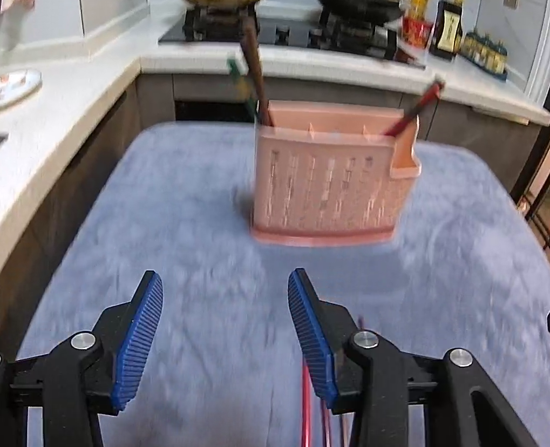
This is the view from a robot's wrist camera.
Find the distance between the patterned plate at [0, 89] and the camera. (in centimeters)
47.2 centimeters
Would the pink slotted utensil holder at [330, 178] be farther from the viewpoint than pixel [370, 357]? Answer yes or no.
yes
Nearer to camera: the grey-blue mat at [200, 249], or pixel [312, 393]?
pixel [312, 393]
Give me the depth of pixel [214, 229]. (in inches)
15.7 inches
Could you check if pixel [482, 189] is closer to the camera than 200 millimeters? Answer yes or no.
no
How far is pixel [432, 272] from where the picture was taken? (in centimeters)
37.8 centimeters
